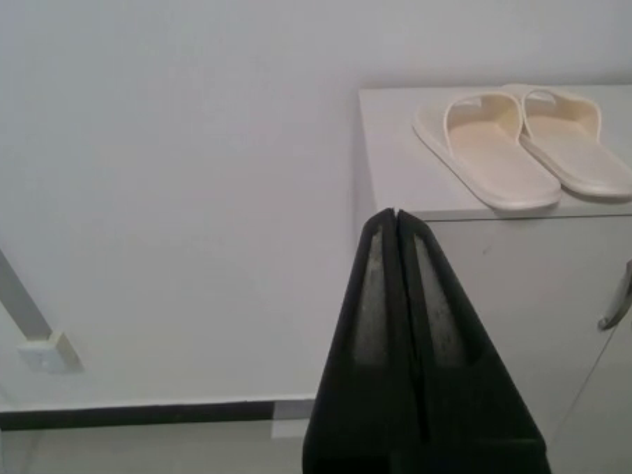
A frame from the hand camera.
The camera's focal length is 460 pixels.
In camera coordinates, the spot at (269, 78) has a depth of 46.8 cm.
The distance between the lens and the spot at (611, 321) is 34.5 cm.
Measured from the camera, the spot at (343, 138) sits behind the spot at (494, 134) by 16.3 cm.
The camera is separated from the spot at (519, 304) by 33.8 cm.
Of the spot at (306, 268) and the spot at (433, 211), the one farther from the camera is the spot at (306, 268).
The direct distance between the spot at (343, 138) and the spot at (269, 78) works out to 10.0 cm.
